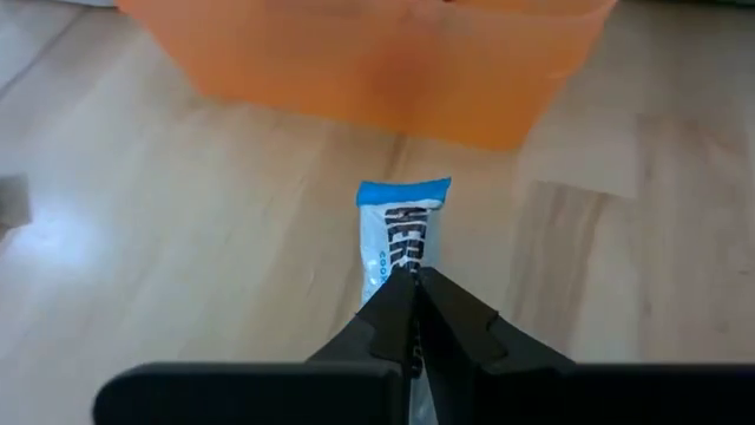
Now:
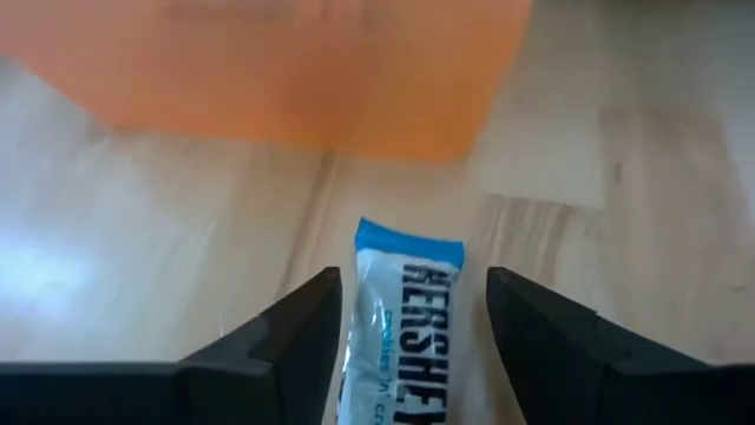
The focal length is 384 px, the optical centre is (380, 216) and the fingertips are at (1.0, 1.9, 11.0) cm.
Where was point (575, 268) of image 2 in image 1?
[607, 246]
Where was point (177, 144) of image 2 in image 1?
[267, 117]
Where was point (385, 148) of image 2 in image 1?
[451, 134]
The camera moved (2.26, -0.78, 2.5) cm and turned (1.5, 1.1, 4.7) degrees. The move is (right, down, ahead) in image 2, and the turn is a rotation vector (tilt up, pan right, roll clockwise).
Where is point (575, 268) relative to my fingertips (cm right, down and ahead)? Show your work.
Same point in image 1: (607, 246)
Lens distortion: small
With the camera's turn undone = (607, 246) rotated by (-1.5, -1.1, -4.7) degrees = (600, 237)
Shift in y = 237 - 268 = -31 px
Pixels from centre = 237 - 216 = 21 px
Depth = (focal length × move down - pixels from centre × move ahead) / shift = (384 × (-0.78) - 21 × 2.5) / (-31) = (-299.52 - 52.5) / (-31) = -352.02 / (-31) = 11.4 cm
Right of the camera = (x - centre x) × depth / focal length = (575 - 380) × 11.4 / 384 = 5.8 cm
Down from the camera = (y - centre y) × depth / focal length = (268 - 216) × 11.4 / 384 = 1.5 cm
Offset = (right, down, depth) - fingertips = (5.8, 1.5, 11.4) - (1.0, 1.9, 11.0) = (4.8, -0.4, 0.4) cm
If I closed now, would that point be between the fingertips? maybe
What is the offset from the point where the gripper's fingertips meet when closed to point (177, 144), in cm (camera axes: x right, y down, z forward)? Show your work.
Same point in image 1: (267, 117)
Lens distortion: small
With the camera's turn undone = (267, 117) rotated by (-1.5, -1.1, -4.7) degrees = (252, 137)
Shift in x = 252 - 177 = 75 px
Pixels from centre = 252 - 380 = -128 px
Depth = (focal length × move right - pixels from centre × move ahead) / shift = (384 × 2.26 - (-128) × 2.5) / 75 = (867.84 - (-320)) / 75 = 1187.84 / 75 = 15.8 cm
Right of the camera = (x - centre x) × depth / focal length = (177 - 380) × 15.8 / 384 = -8.4 cm
Down from the camera = (y - centre y) × depth / focal length = (144 - 216) × 15.8 / 384 = -3.0 cm
Offset = (right, down, depth) - fingertips = (-8.4, -3.0, 15.8) - (1.0, 1.9, 11.0) = (-9.4, -4.9, 4.8) cm
If I closed now, would that point be between the fingertips? no
